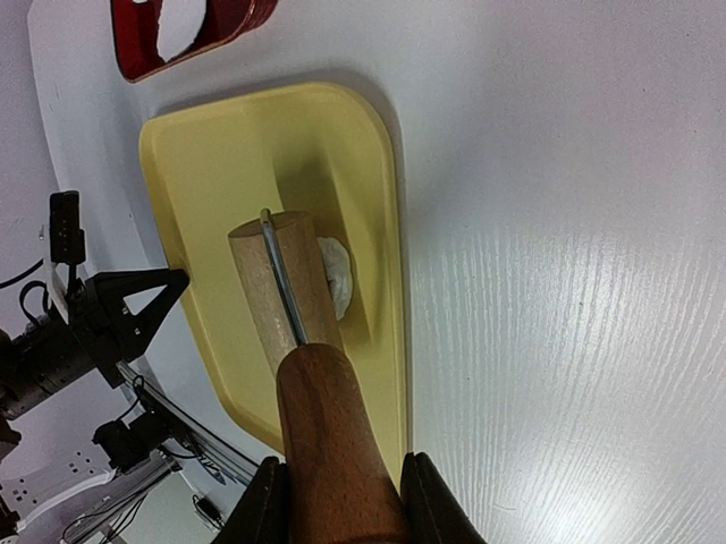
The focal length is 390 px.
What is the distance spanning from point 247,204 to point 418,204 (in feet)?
0.356

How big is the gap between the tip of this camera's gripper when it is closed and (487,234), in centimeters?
9.4

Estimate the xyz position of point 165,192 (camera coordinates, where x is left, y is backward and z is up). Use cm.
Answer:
(14.5, -27.1, 6.2)

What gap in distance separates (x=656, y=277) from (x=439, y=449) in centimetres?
16.1

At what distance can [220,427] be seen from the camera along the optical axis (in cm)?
45.0

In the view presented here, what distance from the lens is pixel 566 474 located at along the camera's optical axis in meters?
0.168

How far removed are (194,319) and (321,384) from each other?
10.22 inches

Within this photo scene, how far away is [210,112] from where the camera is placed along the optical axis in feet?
0.659

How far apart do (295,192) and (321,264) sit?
4.4cm

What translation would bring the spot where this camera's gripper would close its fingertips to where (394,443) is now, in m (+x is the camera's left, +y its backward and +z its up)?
(-0.023, -0.143, -0.060)

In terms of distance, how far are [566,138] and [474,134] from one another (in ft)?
0.107

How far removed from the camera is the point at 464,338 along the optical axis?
0.558ft

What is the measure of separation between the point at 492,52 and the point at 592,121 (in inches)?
1.55

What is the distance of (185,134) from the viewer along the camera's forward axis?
0.225 metres

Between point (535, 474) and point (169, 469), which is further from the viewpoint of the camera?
point (169, 469)

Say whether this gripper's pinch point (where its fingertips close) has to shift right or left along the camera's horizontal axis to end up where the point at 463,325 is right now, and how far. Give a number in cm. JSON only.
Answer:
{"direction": "right", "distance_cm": 4.6}

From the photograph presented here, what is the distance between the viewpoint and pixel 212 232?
254mm

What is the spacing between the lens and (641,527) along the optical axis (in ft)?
0.497

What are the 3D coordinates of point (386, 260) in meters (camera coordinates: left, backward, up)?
(-0.014, -0.174, 0.006)

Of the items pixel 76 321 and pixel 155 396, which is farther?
pixel 155 396

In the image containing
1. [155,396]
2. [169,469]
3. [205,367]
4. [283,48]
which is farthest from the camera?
[169,469]

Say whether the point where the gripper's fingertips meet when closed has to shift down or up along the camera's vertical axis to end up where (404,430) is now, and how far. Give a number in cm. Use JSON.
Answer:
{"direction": "down", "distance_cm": 4.5}

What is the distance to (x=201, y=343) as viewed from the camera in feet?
1.140

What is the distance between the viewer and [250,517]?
0.204 ft

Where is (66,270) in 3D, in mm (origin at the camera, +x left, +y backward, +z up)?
(254, -280, 2)

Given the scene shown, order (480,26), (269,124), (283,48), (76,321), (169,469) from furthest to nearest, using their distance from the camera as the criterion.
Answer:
(169,469), (76,321), (269,124), (283,48), (480,26)

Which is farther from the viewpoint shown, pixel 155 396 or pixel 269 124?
pixel 155 396
